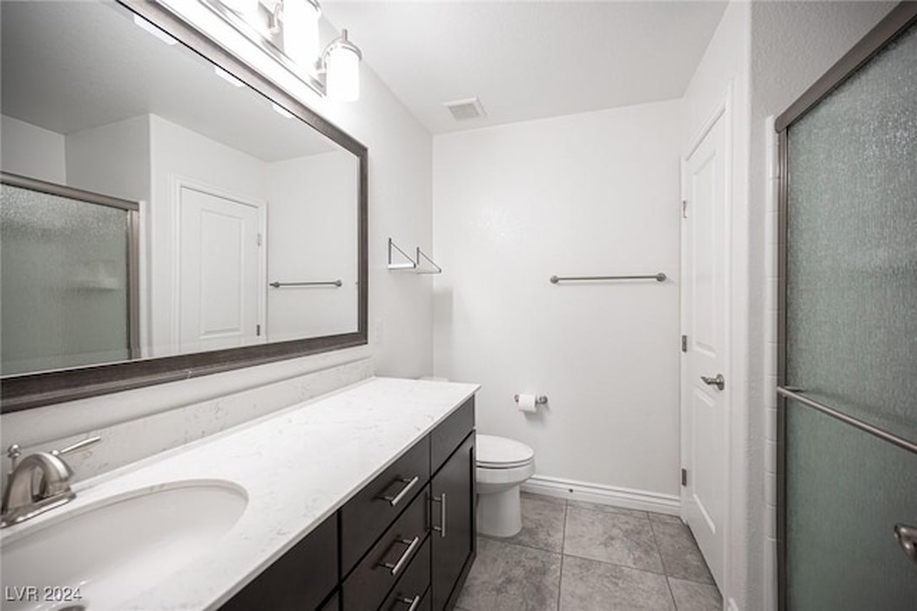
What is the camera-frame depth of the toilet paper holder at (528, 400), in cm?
225.0
